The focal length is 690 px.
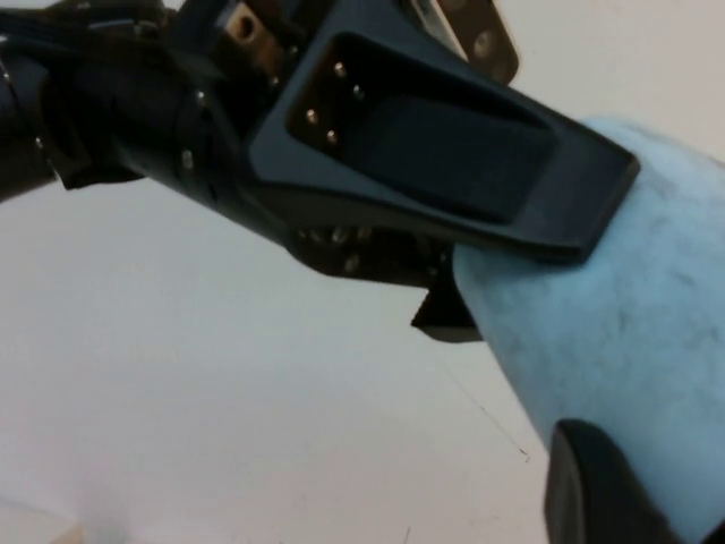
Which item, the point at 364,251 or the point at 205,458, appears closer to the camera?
the point at 364,251

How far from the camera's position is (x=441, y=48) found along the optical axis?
0.453ft

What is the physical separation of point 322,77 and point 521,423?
1.680 ft

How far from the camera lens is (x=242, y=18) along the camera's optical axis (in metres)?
0.146

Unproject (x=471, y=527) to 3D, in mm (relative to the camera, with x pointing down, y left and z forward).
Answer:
(229, -106, 659)

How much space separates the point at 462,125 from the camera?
0.448ft

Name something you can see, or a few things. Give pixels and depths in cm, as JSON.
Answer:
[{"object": "cup", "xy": [636, 340], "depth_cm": 11.5}]

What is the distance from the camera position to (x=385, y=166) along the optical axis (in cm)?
14.2

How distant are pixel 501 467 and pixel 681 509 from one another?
21.37 inches

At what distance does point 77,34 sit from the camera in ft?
0.769

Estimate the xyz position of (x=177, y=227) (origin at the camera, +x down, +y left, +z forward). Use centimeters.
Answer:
(-5.7, 17.4, 65.6)

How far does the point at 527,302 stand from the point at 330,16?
0.072 m

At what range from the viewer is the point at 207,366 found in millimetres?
699

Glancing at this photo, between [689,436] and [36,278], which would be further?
[36,278]

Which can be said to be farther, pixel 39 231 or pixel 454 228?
pixel 39 231

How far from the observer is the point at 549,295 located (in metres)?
0.130

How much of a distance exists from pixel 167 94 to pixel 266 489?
1.930 ft

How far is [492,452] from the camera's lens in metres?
0.629
